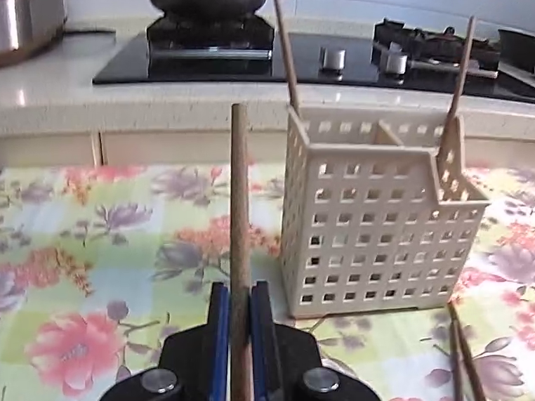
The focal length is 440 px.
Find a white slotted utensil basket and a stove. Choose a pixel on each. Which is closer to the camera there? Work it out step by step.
White slotted utensil basket: at (376, 230), depth: about 28.9 cm
Stove: at (240, 50), depth: about 70.4 cm
Comparison: 28.9 < 70.4
Closer to the camera: white slotted utensil basket
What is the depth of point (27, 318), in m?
0.31
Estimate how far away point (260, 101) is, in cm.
51.2
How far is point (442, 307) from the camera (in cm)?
33.8
